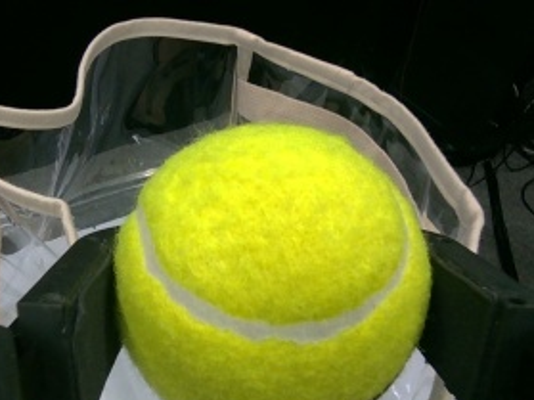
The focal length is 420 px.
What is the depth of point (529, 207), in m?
1.40
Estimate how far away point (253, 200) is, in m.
0.07
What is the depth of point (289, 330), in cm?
6.6
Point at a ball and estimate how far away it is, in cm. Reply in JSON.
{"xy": [272, 278], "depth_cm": 6.6}
